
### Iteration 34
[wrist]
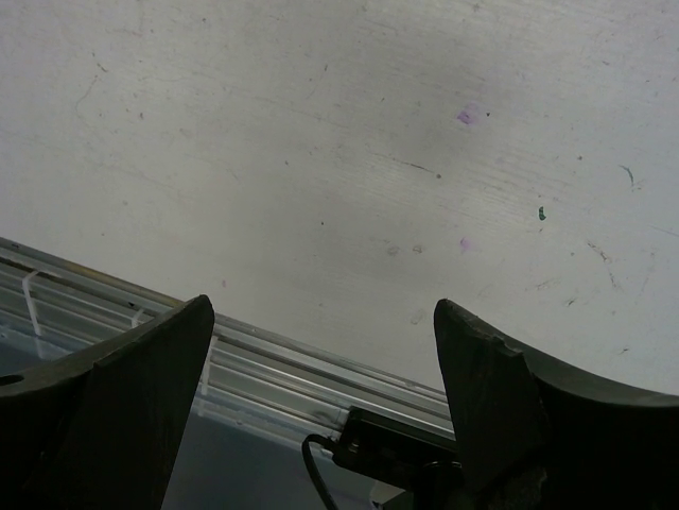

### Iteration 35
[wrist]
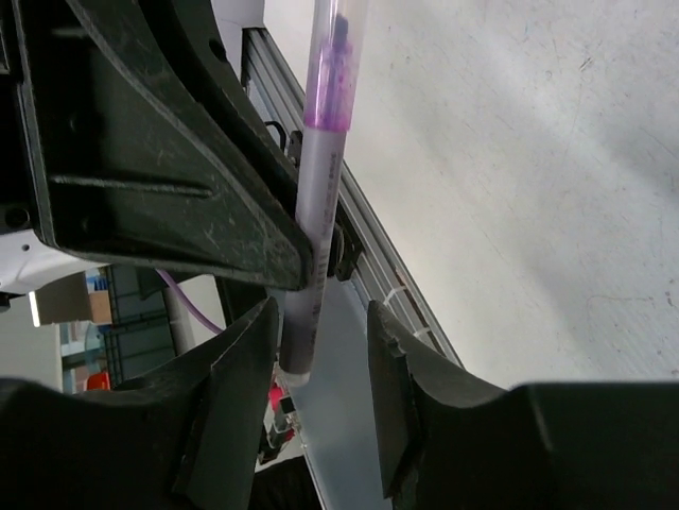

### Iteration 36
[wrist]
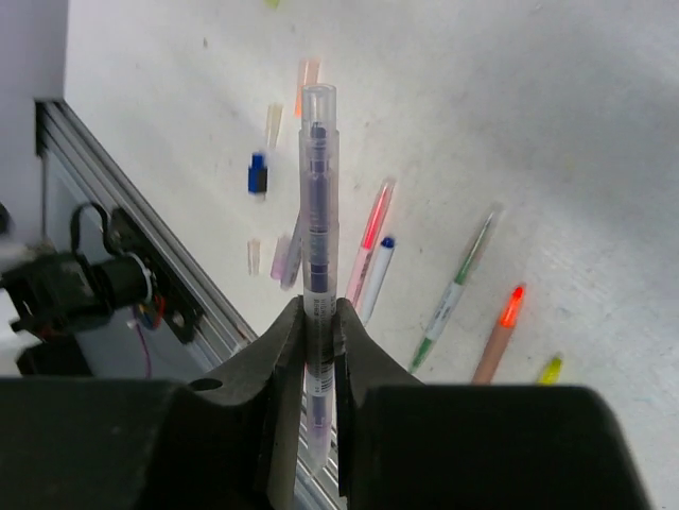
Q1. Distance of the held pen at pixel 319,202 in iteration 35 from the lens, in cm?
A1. The held pen at pixel 319,202 in iteration 35 sits about 10.9 cm away.

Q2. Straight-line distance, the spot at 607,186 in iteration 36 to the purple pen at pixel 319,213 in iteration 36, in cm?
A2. I'd say 17.7 cm.

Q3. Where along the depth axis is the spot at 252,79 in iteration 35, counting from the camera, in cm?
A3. The camera is 65.9 cm from the spot at 252,79 in iteration 35.

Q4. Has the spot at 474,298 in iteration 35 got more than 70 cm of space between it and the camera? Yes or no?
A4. No

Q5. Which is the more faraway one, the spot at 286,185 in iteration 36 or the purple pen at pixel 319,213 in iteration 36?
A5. Looks like the spot at 286,185 in iteration 36.

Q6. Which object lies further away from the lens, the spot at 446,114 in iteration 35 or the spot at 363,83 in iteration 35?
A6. The spot at 363,83 in iteration 35 is the more distant one.

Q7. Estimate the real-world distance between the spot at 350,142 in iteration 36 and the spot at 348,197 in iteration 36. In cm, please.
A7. Straight line: 4.0 cm.

